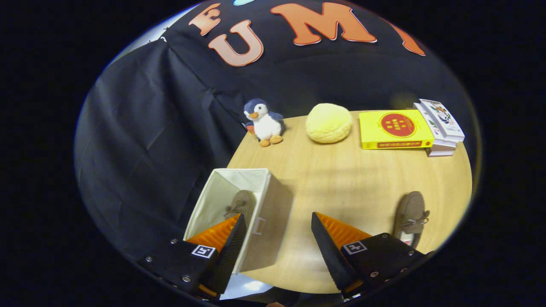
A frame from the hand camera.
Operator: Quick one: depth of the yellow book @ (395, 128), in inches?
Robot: 12.7 in
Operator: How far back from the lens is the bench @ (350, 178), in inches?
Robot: 14.2 in
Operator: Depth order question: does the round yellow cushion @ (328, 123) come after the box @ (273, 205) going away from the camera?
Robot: Yes
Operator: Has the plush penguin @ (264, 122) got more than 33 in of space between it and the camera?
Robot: No
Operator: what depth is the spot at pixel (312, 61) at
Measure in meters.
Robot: 0.445 m
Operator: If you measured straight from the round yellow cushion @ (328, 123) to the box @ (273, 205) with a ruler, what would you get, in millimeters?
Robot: 320 mm
